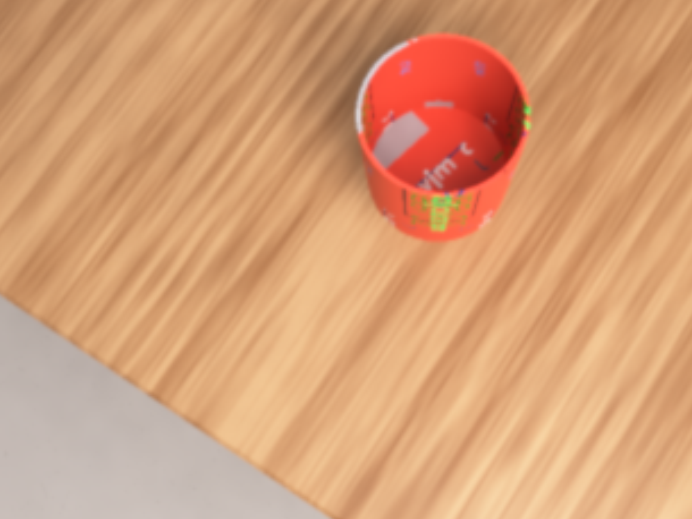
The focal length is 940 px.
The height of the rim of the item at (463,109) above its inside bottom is 0.054 m.
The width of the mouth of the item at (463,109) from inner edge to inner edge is 0.056 m.
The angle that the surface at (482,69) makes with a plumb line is 1 deg.
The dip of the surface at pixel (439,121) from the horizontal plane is 0 deg.
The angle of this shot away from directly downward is 15 deg.
